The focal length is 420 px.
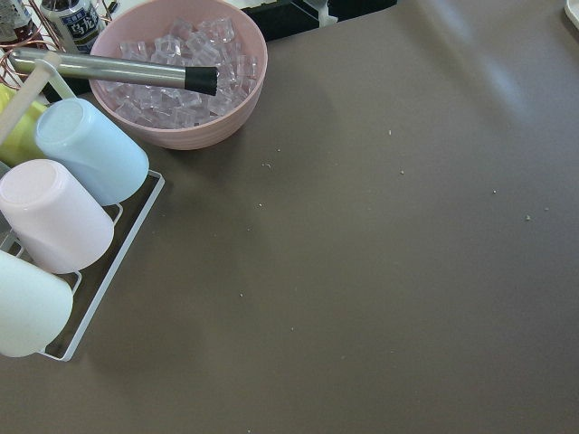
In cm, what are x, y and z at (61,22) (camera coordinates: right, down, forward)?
(-29.3, -25.3, 53.7)

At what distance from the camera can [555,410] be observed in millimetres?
418

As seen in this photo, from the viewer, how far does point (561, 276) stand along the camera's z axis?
47.5 cm

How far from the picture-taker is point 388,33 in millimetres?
620

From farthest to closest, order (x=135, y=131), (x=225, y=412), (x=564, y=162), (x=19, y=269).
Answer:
(x=564, y=162)
(x=135, y=131)
(x=225, y=412)
(x=19, y=269)

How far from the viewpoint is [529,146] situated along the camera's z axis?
544 millimetres

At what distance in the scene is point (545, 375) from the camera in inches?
17.01

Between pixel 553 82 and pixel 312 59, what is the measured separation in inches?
13.34

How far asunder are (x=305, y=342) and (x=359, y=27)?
46.1 cm

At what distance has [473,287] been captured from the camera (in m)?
0.469

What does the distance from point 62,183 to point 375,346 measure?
334mm

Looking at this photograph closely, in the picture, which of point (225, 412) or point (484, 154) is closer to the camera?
point (225, 412)

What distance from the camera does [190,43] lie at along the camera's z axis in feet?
1.730

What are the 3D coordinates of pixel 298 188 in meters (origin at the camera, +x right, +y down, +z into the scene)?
(0.011, -0.038, 0.516)

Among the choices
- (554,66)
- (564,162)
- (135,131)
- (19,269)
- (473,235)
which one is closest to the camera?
(19,269)

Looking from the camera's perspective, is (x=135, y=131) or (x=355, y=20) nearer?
(x=135, y=131)

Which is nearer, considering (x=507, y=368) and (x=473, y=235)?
(x=507, y=368)

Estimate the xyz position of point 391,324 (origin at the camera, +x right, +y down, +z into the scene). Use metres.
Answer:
(0.109, 0.113, 0.452)

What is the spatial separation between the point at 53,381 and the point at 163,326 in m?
0.118

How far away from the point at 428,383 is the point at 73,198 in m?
0.378

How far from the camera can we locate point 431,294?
465 millimetres

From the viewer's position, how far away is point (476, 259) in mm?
481

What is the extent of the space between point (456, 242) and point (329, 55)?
316 mm
